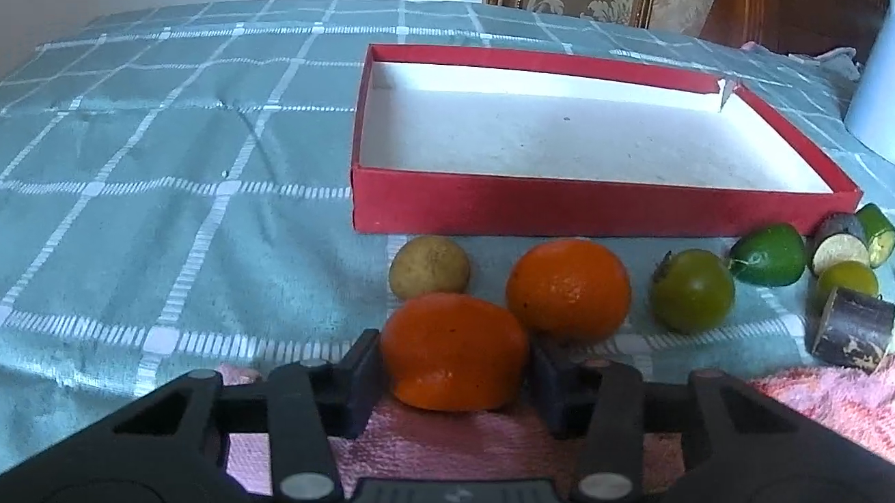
Seen from the camera, in which direction would pushing the small orange at 453,350 sideways first bring it nearer to the lime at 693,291: left or right?
Answer: right
A robot reported the green round fruit at 768,257 as the less distant object compared with the small orange at 453,350. Was that report accurate?
Answer: no
After turning the printed photo 180 degrees, which side of the small orange at 453,350 is the lime on, right or left?
Answer: left
Would the green round fruit at 768,257 need a longer hook than the small orange at 453,350 to pull it in to the camera?
Answer: yes
